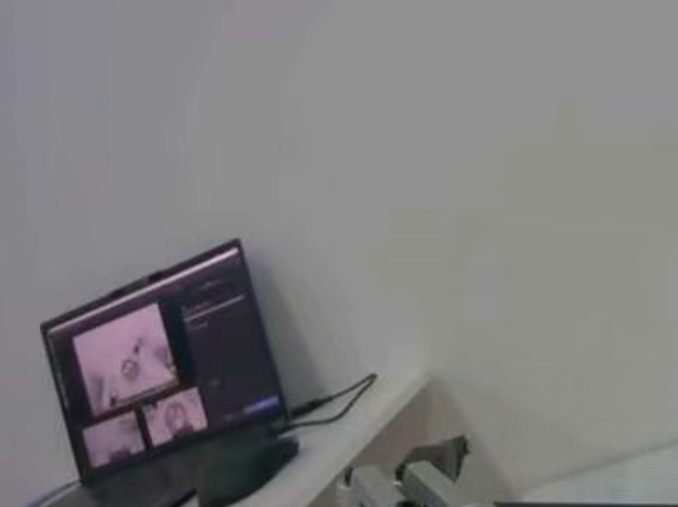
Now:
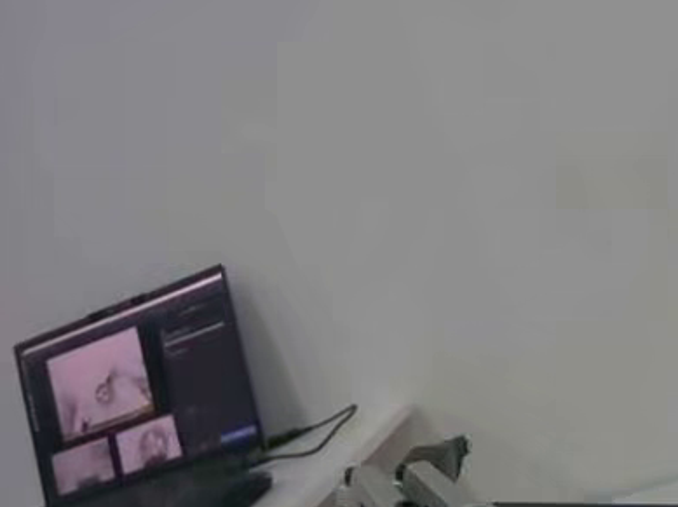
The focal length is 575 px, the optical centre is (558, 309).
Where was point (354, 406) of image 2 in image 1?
[374, 375]
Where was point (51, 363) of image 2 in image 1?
[77, 340]
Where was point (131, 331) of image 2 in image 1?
[152, 308]
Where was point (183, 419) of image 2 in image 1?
[208, 391]
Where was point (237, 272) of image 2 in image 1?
[255, 246]
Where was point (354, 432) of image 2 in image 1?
[375, 400]
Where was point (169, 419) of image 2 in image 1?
[195, 391]
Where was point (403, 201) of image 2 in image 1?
[415, 169]
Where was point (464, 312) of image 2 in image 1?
[479, 279]
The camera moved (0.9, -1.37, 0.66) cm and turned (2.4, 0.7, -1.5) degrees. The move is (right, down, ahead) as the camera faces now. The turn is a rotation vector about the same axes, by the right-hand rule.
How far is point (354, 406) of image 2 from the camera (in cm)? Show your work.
Same point in image 1: (374, 375)
Lens distortion: small
With the camera's turn undone = (374, 375) rotated by (-2.4, -0.7, 1.5) degrees = (363, 395)
Shift in y = 395 - 406 = -11 px
Pixels from centre = 395 - 309 = 86 px
Depth = (focal length * move down - pixels from centre * move ahead) / shift = (575 * (-1.37) - 86 * 0.66) / (-11) = (-787.75 - 56.76) / (-11) = -844.51 / (-11) = 76.8 cm
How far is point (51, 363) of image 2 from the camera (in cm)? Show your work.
Same point in image 1: (77, 340)
Lens distortion: too large to triangulate
Depth by eye: about 78.9 cm
